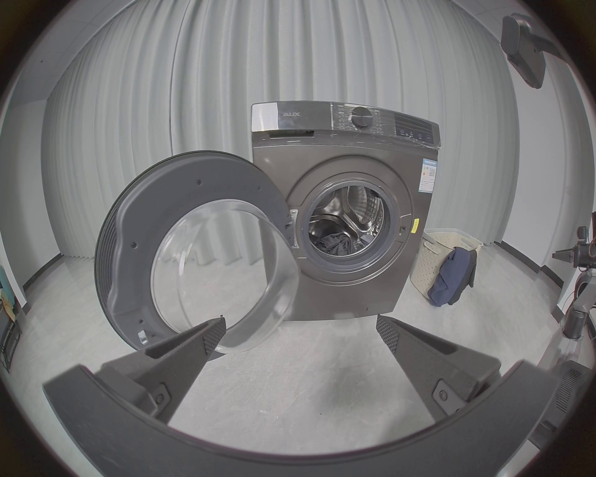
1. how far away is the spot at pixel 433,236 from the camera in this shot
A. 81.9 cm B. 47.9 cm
A. 81.9 cm
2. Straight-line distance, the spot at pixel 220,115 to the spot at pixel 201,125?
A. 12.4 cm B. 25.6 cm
A. 12.4 cm
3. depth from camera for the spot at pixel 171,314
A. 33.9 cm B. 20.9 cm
B. 20.9 cm
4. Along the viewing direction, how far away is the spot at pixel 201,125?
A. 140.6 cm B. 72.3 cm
B. 72.3 cm
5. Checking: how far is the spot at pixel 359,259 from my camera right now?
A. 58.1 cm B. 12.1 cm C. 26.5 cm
A. 58.1 cm
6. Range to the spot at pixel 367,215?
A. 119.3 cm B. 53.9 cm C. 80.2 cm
C. 80.2 cm
